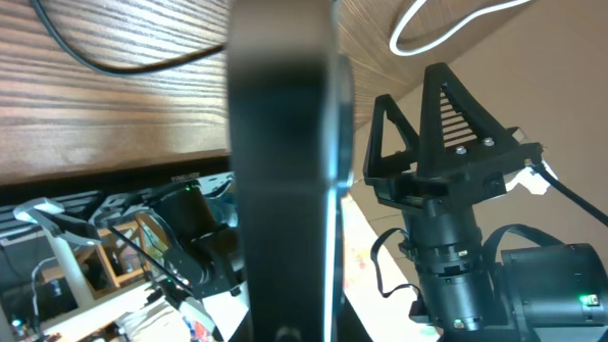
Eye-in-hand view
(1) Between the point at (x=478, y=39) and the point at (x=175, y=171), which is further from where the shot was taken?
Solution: the point at (x=478, y=39)
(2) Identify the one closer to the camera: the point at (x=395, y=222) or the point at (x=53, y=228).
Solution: the point at (x=53, y=228)
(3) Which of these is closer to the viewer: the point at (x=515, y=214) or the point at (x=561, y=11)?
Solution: the point at (x=561, y=11)
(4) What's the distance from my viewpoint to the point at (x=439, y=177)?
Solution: approximately 21cm
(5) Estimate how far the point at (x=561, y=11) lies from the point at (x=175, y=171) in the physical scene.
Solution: approximately 70cm
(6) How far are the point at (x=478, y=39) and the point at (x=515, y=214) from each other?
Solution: approximately 37cm
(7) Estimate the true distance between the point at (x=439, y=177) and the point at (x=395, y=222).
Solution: approximately 66cm
